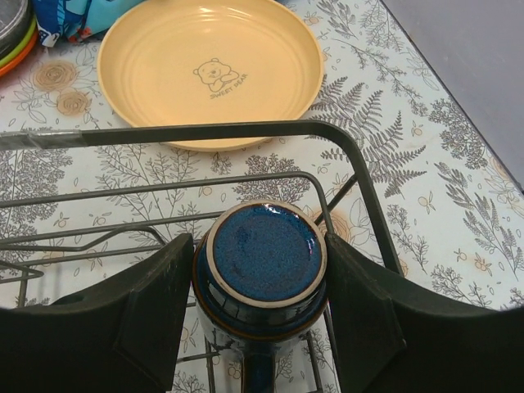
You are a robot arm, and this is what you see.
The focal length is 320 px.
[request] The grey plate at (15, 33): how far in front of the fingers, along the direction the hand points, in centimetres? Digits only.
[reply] 20.3
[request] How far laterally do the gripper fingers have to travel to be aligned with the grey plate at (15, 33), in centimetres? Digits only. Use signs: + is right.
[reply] -21.1
